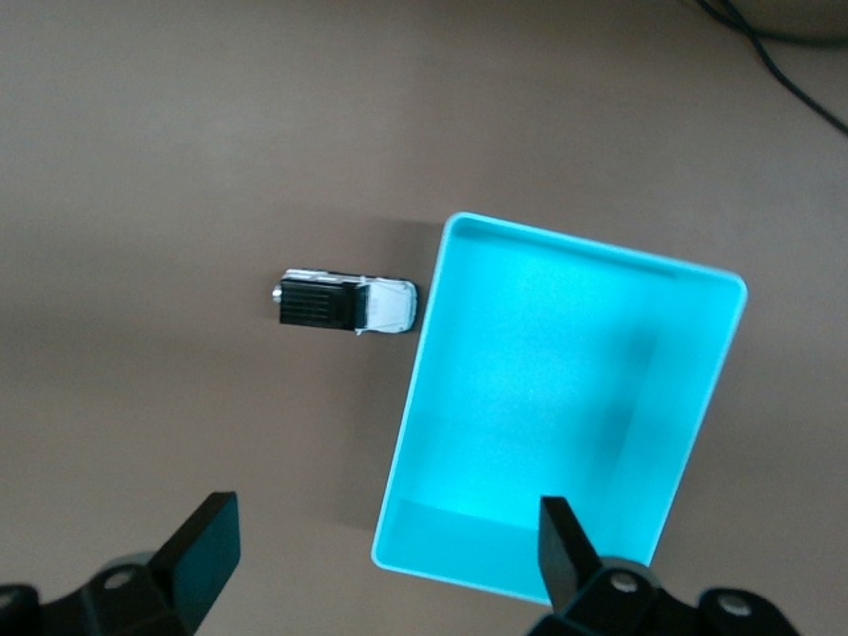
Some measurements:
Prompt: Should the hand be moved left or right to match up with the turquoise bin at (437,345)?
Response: right

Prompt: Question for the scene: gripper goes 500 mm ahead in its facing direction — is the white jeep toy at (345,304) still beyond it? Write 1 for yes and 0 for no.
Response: 0

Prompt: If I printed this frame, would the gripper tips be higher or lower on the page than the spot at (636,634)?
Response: higher

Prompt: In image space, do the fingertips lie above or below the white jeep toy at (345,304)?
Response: below

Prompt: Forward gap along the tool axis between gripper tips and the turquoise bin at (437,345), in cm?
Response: 27.6

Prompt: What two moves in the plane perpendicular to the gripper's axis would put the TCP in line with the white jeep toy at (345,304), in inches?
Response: left 1.9 and up 1.8

